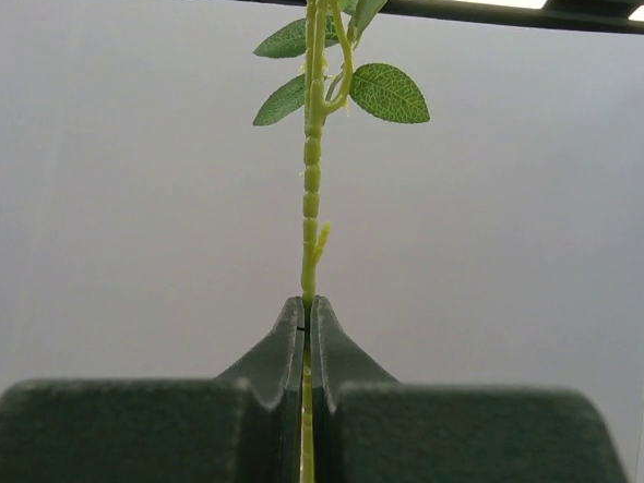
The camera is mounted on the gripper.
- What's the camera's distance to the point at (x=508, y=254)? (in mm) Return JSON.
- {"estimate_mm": 560}
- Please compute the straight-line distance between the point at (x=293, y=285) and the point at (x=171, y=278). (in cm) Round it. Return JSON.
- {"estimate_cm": 17}
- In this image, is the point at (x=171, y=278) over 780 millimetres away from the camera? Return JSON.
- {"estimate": false}
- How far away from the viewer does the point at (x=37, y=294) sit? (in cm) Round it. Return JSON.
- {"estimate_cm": 58}
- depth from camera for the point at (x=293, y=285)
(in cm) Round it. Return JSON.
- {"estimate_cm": 57}
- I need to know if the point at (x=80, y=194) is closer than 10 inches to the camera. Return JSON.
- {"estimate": false}
